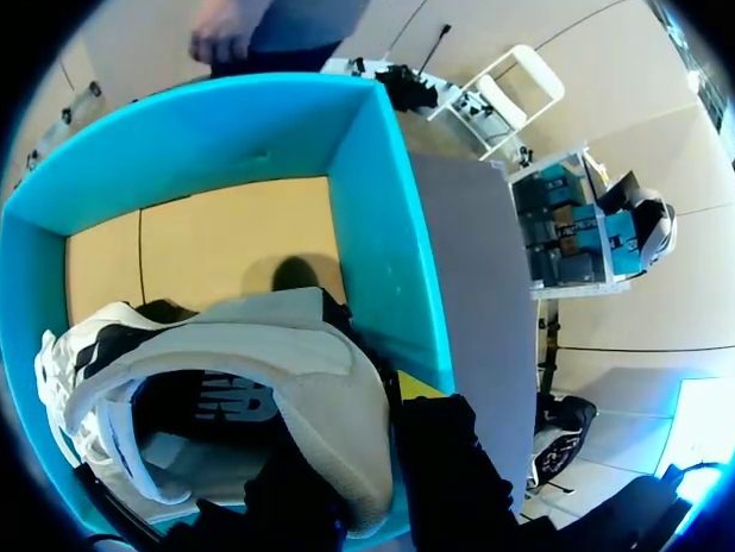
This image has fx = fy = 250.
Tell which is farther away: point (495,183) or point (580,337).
Point (580,337).
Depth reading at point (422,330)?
0.130 meters.
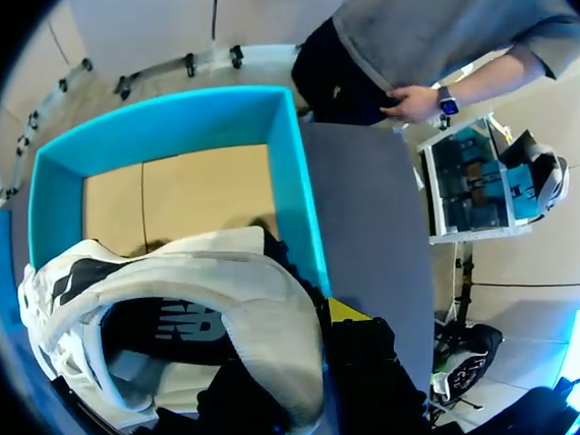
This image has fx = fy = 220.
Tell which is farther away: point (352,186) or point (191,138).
Point (352,186).
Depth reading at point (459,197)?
1.112 meters.
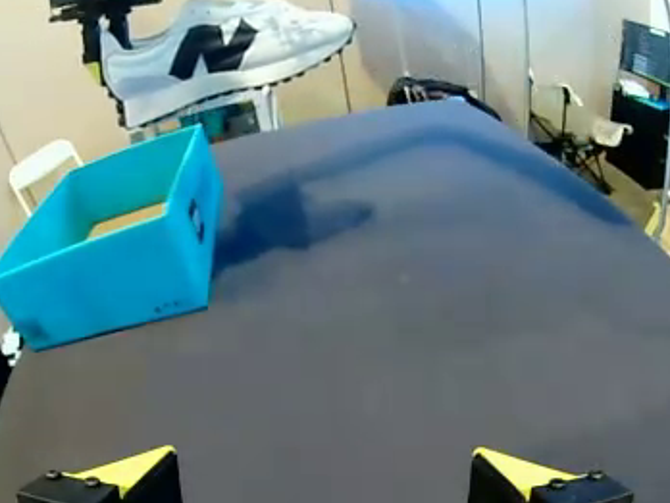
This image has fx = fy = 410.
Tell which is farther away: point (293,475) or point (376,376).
Point (376,376).
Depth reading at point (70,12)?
0.301 meters.
